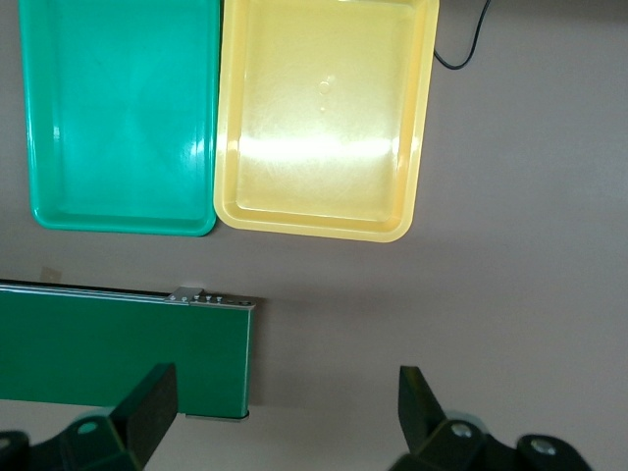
**What translation, sideways and vertical only, points the jaws at the yellow tray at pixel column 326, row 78? I need it in millimeters. Roughly is fine. Format: JSON Positive means left and up.**
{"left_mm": -27, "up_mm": 230}

**How far forward until the jaws are level with the yellow tray? I need it in millimeters. Roughly is fine. Format: JSON**
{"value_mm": 368}

